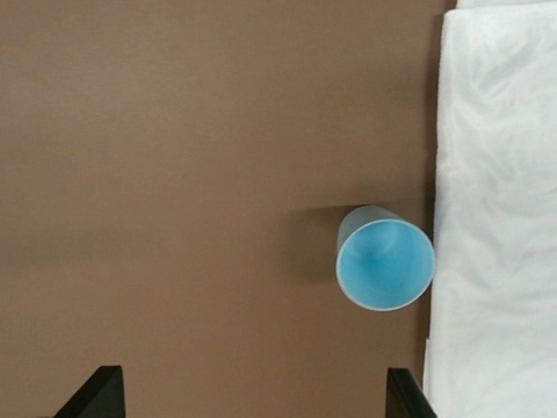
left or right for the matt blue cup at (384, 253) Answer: Right
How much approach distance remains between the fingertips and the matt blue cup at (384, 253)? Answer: Approximately 262mm
